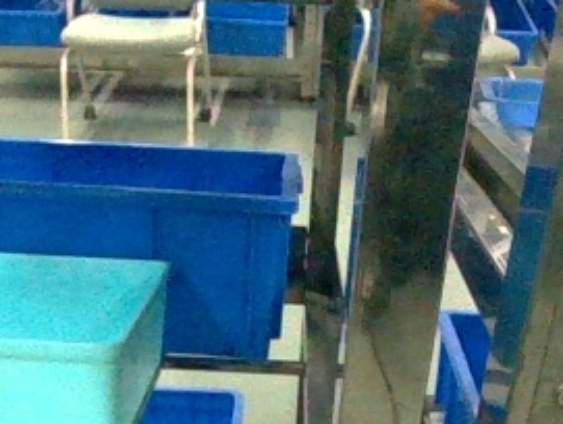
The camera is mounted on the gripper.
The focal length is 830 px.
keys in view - False
